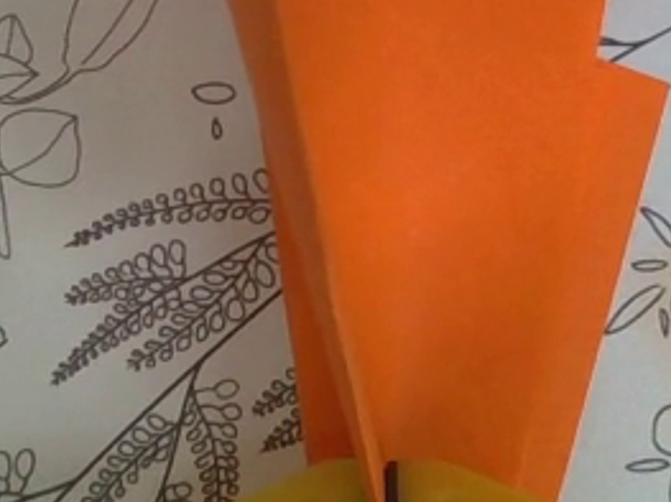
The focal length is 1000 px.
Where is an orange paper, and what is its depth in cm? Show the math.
Pixel: (455, 146)
Endpoints: (266, 143), (621, 70)
Span in pixels = sqrt((621 - 266)**2 + (143 - 70)**2) = 362 px
Real span ~ 3.9 cm
Distance from the camera = focal length * real span / span in pixels = 1000 * 3.9 / 362 = 10.8 cm
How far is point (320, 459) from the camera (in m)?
0.098
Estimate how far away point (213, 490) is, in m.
0.097
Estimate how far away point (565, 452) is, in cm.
9.9
